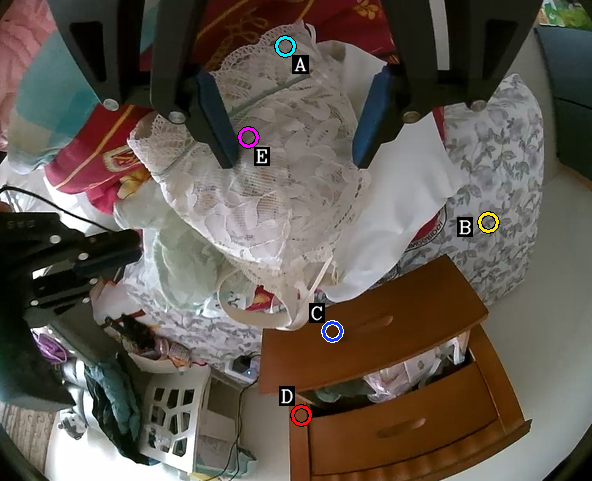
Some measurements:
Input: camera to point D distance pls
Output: 438 mm
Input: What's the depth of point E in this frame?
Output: 110 mm
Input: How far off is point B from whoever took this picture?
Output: 469 mm
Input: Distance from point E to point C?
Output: 345 mm
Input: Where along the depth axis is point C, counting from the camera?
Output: 375 mm
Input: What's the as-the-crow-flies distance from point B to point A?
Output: 635 mm
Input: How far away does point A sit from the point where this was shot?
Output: 86 mm
